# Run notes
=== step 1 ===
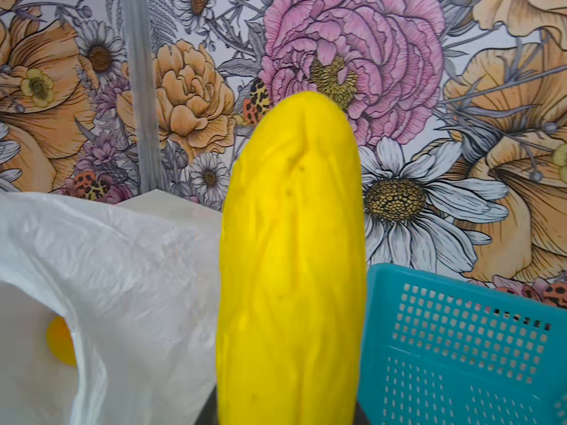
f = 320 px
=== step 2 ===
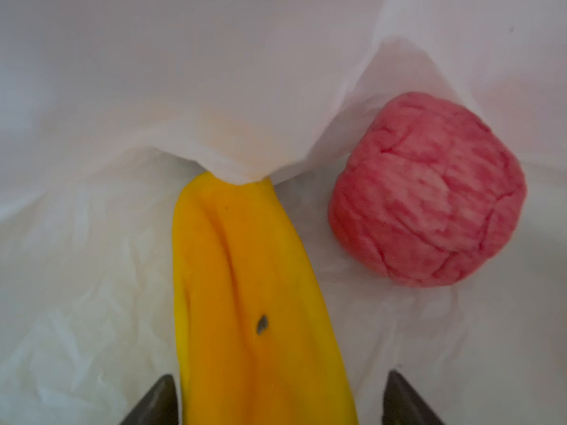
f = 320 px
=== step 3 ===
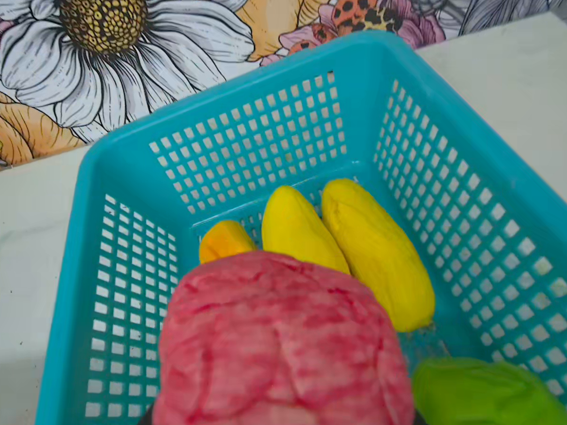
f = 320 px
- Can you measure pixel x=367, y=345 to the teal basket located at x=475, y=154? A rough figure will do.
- ~15 cm
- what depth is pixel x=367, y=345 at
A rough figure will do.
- ~7 cm
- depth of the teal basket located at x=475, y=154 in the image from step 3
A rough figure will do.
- ~18 cm
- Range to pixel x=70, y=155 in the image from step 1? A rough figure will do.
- ~68 cm
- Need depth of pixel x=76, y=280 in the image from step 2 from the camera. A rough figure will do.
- ~14 cm
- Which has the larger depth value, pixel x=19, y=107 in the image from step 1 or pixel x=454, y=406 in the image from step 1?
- Pixel x=19, y=107 in the image from step 1
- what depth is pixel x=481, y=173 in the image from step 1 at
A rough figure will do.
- ~50 cm
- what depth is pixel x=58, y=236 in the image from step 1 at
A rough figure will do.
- ~20 cm
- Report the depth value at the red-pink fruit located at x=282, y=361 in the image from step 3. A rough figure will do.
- ~6 cm
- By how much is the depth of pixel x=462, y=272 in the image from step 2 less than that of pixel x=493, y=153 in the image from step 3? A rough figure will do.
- 4 cm
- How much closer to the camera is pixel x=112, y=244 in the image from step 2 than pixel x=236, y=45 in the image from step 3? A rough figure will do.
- 24 cm
